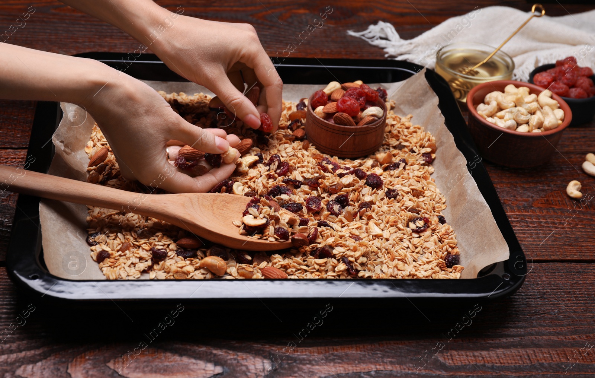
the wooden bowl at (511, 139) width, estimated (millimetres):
105
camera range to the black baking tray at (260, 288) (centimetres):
50
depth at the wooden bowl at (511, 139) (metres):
0.66
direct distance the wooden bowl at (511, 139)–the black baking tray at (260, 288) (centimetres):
32
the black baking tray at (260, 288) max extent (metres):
0.38
